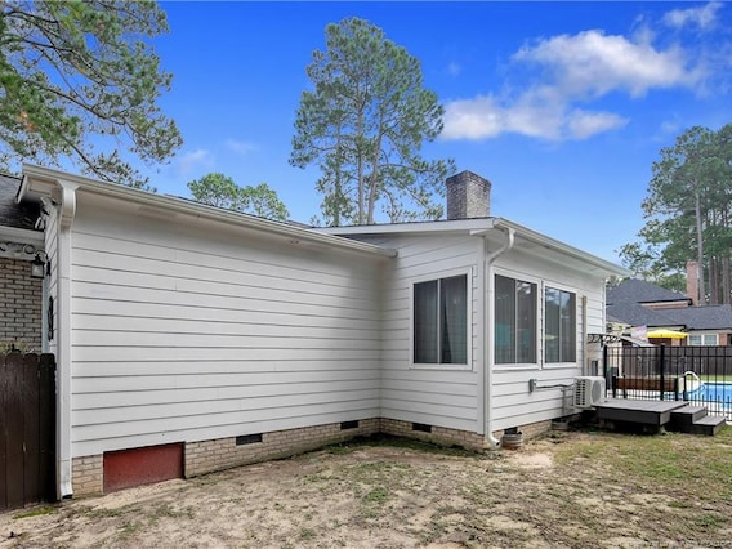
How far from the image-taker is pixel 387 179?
823 inches

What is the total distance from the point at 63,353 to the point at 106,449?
1020 mm

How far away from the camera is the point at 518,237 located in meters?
6.38

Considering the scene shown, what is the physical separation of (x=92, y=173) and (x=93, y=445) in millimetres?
10359

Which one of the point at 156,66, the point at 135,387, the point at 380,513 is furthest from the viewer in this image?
the point at 156,66

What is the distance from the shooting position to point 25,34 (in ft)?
34.4

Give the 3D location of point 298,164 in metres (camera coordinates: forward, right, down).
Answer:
(20.58, -3.02, -4.91)

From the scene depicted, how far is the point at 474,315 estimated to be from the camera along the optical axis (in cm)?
619

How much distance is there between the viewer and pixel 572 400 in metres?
8.06

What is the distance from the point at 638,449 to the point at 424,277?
371cm

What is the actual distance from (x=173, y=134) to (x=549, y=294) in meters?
10.5

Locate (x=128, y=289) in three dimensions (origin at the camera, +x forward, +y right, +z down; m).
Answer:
(4.68, -2.43, 0.15)

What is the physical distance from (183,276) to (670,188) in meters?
38.6

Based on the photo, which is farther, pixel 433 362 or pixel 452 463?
pixel 433 362

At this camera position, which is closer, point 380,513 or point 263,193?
point 380,513

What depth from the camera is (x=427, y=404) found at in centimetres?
663

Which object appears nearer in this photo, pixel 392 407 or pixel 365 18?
pixel 392 407

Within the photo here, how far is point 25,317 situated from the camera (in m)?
6.17

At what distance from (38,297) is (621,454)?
8.16 m

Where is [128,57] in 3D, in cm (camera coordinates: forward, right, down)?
(1107, -576, -525)

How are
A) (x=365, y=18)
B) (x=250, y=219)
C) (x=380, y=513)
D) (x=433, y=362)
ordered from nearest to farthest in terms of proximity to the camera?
(x=380, y=513) < (x=250, y=219) < (x=433, y=362) < (x=365, y=18)

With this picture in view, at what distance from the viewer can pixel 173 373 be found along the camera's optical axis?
16.3ft

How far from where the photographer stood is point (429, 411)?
6579mm
